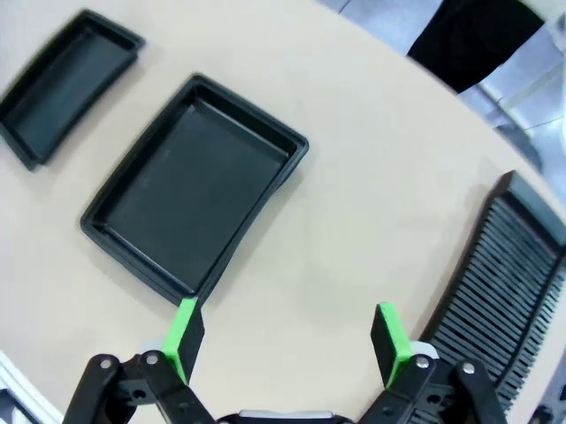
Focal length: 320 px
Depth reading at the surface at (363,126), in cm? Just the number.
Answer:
32.7
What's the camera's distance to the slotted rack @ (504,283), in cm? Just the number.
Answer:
29.5
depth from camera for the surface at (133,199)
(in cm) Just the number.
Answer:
28.7
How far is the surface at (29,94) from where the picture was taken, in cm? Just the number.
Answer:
29.1
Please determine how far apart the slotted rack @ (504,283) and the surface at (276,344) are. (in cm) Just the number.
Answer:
26.4
